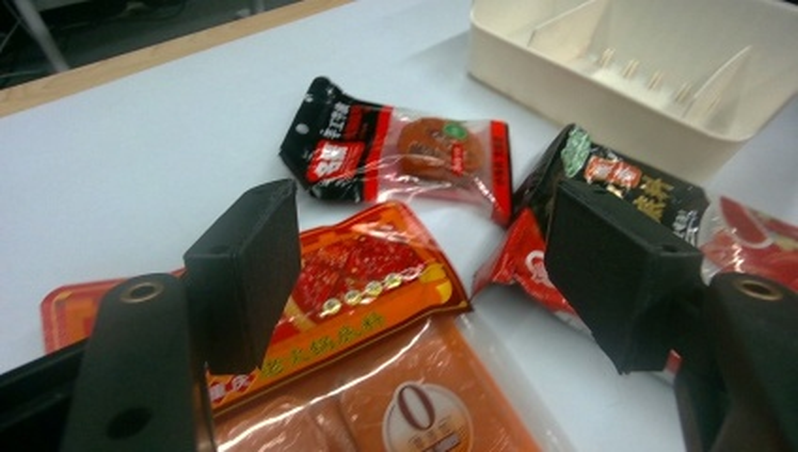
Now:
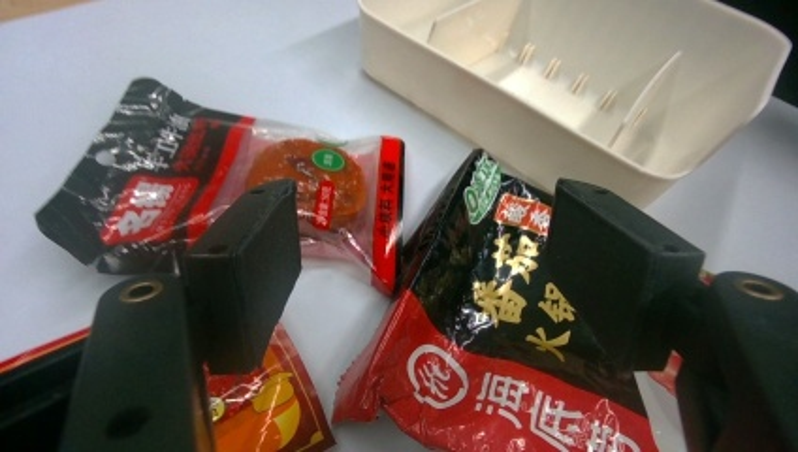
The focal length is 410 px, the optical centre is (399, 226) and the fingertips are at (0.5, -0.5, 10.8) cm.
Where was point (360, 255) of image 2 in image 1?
[484, 195]
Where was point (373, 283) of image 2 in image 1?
[493, 217]
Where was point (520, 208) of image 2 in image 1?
[606, 167]
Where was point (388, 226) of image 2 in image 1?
[502, 179]
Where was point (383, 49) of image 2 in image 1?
[488, 55]
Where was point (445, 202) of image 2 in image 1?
[546, 160]
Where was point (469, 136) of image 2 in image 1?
[559, 120]
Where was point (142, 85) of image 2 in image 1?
[319, 82]
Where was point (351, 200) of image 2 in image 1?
[474, 158]
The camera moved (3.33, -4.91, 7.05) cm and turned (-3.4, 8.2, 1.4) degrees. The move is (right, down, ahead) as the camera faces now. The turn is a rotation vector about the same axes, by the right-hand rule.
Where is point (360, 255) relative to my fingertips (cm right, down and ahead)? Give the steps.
In image 1: (484, 195)
Lens distortion: small
With the camera's turn undone = (484, 195) rotated by (3.4, -8.2, -1.4) degrees = (423, 170)
Shift in y = 170 - 255 = -85 px
Pixels from centre = 170 - 226 = -56 px
Depth = (focal length * move down - pixels from centre * move ahead) / shift = (410 * (-4.91) - (-56) * 7.05) / (-85) = (-2013.1 - (-394.8)) / (-85) = -1618.3 / (-85) = 19.0 cm
Right of the camera = (x - centre x) * depth / focal length = (360 - 399) * 19.0 / 410 = -1.8 cm
Down from the camera = (y - centre y) * depth / focal length = (255 - 226) * 19.0 / 410 = 1.3 cm
From the fingertips = (right, down, depth) - fingertips = (-1.8, 1.3, 19.0) - (0.5, -0.5, 10.8) = (-2.3, 1.8, 8.2) cm
Is that point where the fingertips would close? no
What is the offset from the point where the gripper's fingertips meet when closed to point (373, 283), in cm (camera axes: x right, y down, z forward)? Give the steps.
In image 1: (493, 217)
Lens distortion: small
With the camera's turn undone = (493, 217) rotated by (3.4, -8.2, -1.4) degrees = (432, 191)
Shift in y = 191 - 283 = -92 px
Pixels from centre = 191 - 226 = -35 px
Depth = (focal length * move down - pixels from centre * move ahead) / shift = (410 * (-4.91) - (-35) * 7.05) / (-92) = (-2013.1 - (-246.75)) / (-92) = -1766.35 / (-92) = 19.2 cm
Right of the camera = (x - centre x) * depth / focal length = (373 - 399) * 19.2 / 410 = -1.2 cm
Down from the camera = (y - centre y) * depth / focal length = (283 - 226) * 19.2 / 410 = 2.7 cm
From the fingertips = (right, down, depth) - fingertips = (-1.2, 2.7, 19.2) - (0.5, -0.5, 10.8) = (-1.7, 3.2, 8.4) cm
Is that point where the fingertips would close? no
